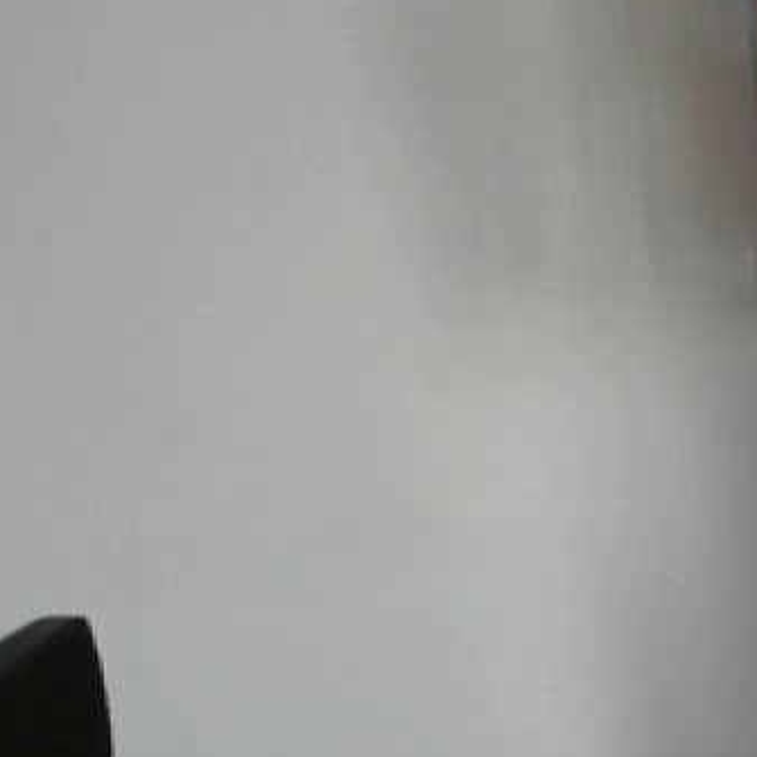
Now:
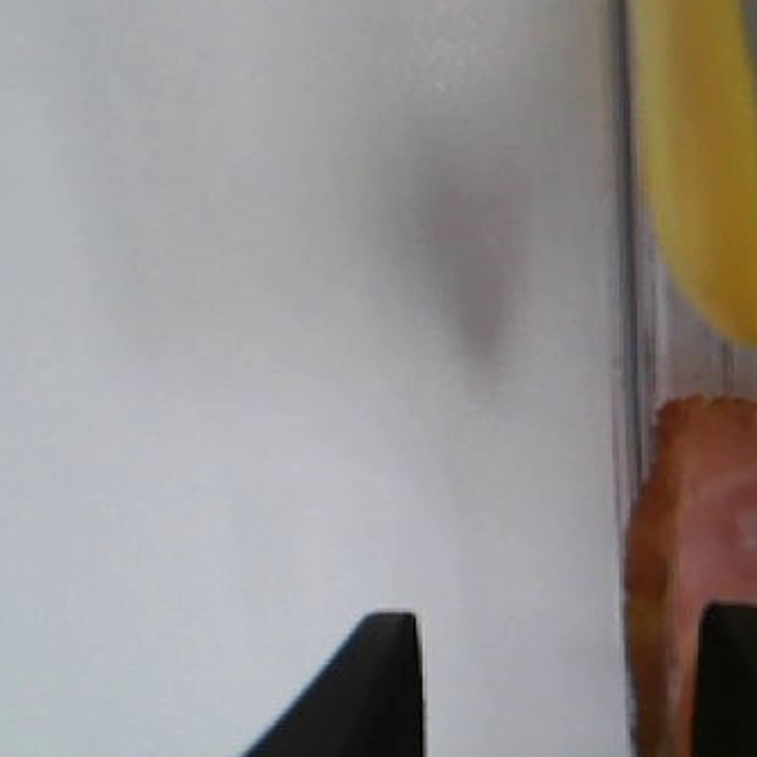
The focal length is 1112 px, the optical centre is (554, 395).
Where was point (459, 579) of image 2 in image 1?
[646, 245]
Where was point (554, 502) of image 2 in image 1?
[706, 183]
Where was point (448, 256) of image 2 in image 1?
[636, 17]
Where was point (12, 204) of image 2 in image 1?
[386, 6]
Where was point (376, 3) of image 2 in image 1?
out of view
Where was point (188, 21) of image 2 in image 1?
out of view
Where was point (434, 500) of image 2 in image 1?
[630, 187]
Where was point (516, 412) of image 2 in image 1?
[680, 119]
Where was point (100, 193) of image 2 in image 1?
out of view
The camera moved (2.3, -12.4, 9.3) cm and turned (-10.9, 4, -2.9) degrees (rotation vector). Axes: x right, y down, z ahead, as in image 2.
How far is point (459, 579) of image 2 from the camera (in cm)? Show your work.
Match in image 1: (646, 245)
Lens distortion: small
With the camera's turn undone = (646, 245) rotated by (10.9, -4, 2.9) degrees = (584, 25)
Parallax in y = 25 - 579 = -554 px
Pixels from centre = 25 - 395 = -370 px
Depth = (focal length × move down - pixels from centre × move ahead) / parallax = (1112 × (-12.4) - (-370) × 9.3) / (-554) = (-13788.8 - (-3441)) / (-554) = -10347.8 / (-554) = 18.7 cm
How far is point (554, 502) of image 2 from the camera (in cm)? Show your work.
Match in image 1: (706, 183)
Lens distortion: small
With the camera's turn undone = (706, 183) rotated by (10.9, -4, 2.9) degrees = (650, -38)
Parallax in y = -38 - 502 = -540 px
Pixels from centre = -38 - 395 = -433 px
Depth = (focal length × move down - pixels from centre × move ahead) / parallax = (1112 × (-12.4) - (-433) × 9.3) / (-540) = (-13788.8 - (-4026.9)) / (-540) = -9761.9 / (-540) = 18.1 cm
